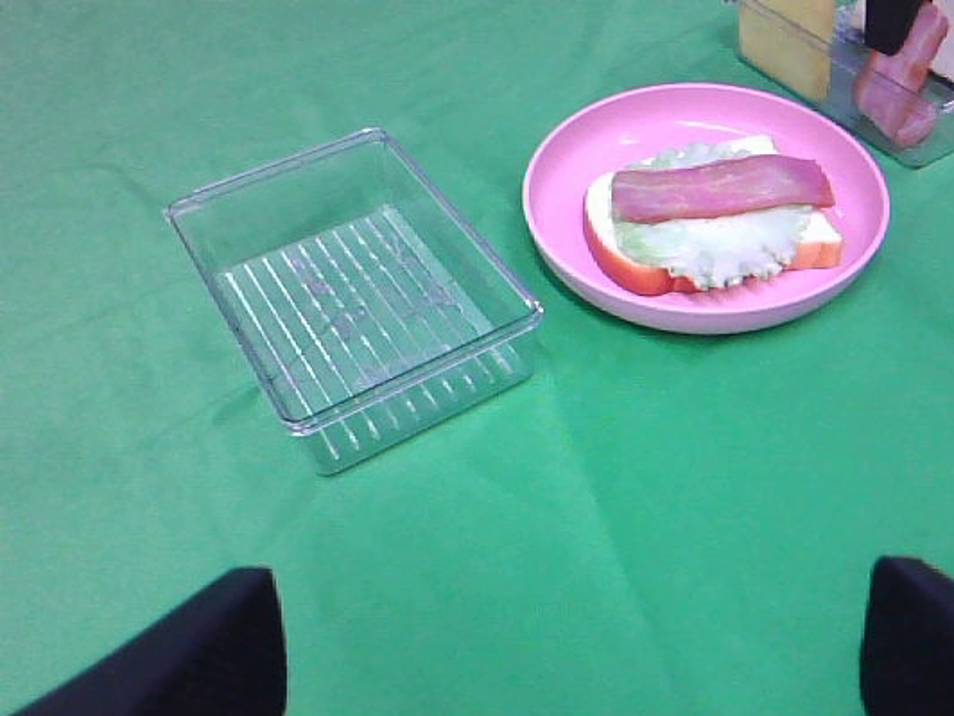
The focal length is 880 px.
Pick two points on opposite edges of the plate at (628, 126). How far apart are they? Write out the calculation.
Physical span ≈ 20.7 cm
Edges: (524, 208), (888, 208)
Apparent span = 888 - 524 = 364 px
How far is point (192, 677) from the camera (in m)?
0.094
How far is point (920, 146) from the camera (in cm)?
56.3
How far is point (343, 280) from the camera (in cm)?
51.6
